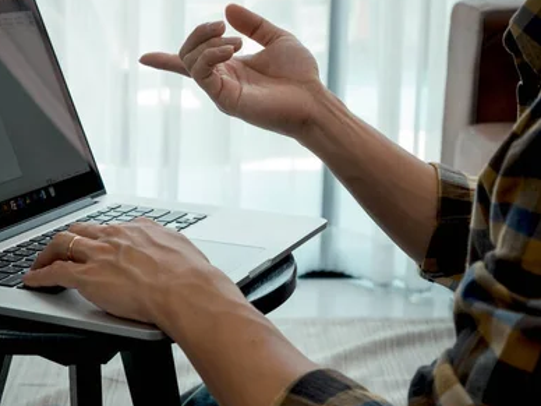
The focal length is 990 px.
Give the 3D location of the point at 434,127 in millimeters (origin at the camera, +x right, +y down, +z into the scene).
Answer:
(387, -178, 2350)

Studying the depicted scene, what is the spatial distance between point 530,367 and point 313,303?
5.66 feet

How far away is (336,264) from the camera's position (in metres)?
2.44

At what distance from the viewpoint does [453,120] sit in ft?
6.95

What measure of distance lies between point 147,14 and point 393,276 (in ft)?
2.80

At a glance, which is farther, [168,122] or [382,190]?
[168,122]

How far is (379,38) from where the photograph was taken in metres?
2.31

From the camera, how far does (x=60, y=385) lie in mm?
1797

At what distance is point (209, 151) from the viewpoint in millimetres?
2319

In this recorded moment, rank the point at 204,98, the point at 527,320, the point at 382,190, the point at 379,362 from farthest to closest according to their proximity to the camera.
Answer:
the point at 204,98 → the point at 379,362 → the point at 382,190 → the point at 527,320

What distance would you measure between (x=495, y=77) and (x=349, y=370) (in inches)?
27.0

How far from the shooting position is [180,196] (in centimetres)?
234

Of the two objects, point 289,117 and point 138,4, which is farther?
point 138,4

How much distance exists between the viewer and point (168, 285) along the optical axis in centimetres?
74

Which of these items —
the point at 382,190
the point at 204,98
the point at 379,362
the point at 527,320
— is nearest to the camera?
the point at 527,320

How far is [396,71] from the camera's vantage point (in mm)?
2287

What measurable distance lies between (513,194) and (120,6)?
1749mm

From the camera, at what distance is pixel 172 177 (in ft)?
7.49

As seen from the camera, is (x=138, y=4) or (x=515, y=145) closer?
(x=515, y=145)

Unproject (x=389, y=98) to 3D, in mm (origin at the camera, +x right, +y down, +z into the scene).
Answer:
(276, -242, 2300)

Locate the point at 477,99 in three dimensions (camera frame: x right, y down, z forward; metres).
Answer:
(0.43, -0.21, 2.08)

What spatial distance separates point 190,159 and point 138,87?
21 cm

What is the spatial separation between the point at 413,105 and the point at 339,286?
0.46 meters
